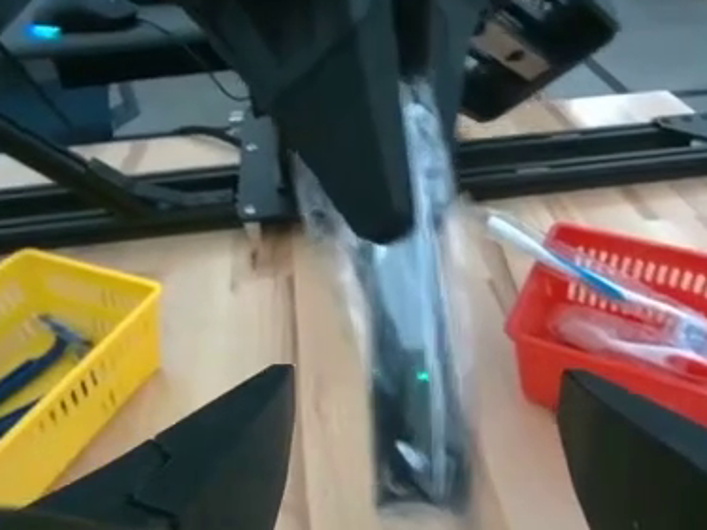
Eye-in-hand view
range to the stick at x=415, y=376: 0.101 meters.
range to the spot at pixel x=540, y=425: 0.327 meters.
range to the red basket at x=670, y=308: 0.338 meters.
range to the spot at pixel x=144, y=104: 1.624 meters.
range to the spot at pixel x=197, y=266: 0.462 meters.
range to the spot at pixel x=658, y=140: 0.549 meters.
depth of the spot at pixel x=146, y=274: 0.458 meters.
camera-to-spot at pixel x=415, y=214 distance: 0.113 meters.
